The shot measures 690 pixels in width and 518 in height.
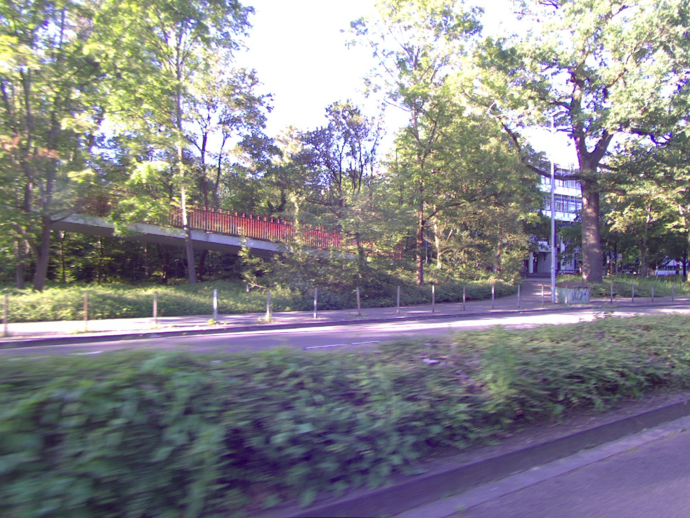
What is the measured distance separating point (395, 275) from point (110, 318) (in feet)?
43.5

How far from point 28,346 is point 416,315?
34.6 ft

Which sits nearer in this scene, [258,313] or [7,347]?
[7,347]

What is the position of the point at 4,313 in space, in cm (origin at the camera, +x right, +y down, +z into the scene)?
(-932, 143, 1144)

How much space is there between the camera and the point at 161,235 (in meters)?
20.1

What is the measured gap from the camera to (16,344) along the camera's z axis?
349 inches

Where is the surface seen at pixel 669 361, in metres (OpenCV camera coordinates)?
(3.92, 1.19, 5.20)

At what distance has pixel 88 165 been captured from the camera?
35.5 ft

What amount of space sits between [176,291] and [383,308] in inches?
297

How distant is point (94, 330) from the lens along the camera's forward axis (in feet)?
32.5

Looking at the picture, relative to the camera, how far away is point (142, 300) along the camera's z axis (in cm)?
1340

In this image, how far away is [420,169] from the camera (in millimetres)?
18062

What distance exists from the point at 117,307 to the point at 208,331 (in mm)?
4004

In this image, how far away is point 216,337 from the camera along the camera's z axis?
31.3ft

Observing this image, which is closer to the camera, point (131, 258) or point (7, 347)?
point (7, 347)

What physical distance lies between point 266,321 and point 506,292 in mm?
15983

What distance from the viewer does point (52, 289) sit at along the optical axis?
45.3 ft

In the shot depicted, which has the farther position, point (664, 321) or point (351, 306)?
point (351, 306)

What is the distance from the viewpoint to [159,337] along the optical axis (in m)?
9.61

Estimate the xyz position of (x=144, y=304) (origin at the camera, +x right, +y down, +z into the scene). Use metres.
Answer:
(-6.29, 1.39, 13.18)

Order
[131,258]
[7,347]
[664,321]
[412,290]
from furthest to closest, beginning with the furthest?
[131,258]
[412,290]
[7,347]
[664,321]

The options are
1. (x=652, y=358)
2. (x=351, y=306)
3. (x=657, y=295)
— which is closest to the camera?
(x=652, y=358)

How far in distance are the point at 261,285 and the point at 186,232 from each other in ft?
13.4
